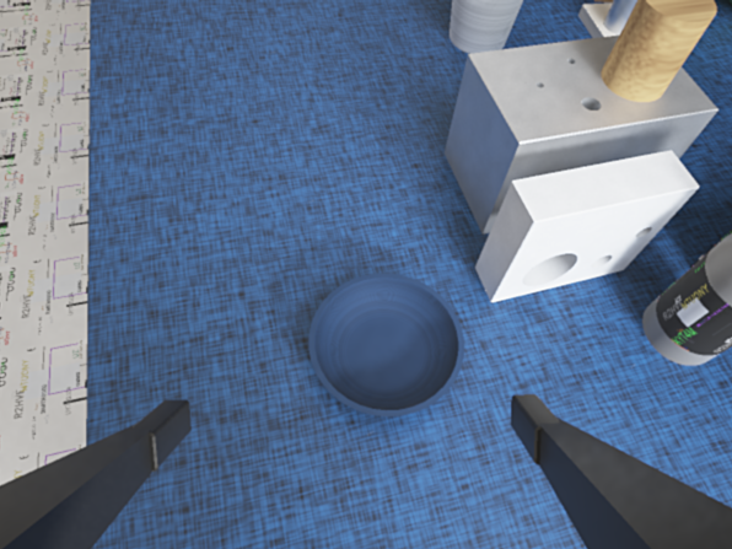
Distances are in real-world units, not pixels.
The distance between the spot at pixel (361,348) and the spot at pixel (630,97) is 8.0 inches.
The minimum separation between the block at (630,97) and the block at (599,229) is 0.9 inches.
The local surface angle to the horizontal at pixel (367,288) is 58 deg.
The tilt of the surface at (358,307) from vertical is 49 deg.
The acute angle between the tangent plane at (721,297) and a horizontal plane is 89 deg.
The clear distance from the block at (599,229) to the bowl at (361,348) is 1.3 inches.
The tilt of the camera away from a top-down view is 32 deg.
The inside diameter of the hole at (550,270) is 1.3 inches.
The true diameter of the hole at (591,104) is 0.4 inches.
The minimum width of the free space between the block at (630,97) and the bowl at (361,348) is 2.6 inches.
